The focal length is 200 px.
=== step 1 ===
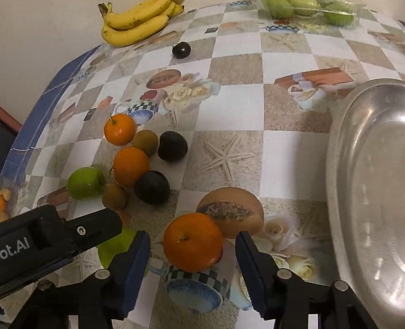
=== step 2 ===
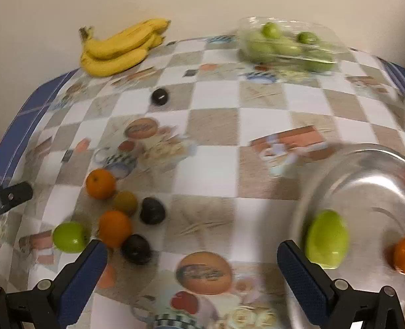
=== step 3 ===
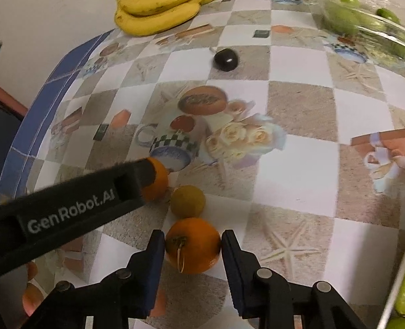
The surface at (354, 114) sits 6 in from the camera.
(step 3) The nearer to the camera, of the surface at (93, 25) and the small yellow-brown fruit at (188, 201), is the small yellow-brown fruit at (188, 201).
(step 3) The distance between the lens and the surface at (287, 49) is 8 in.
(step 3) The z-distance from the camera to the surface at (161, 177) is 6 in.
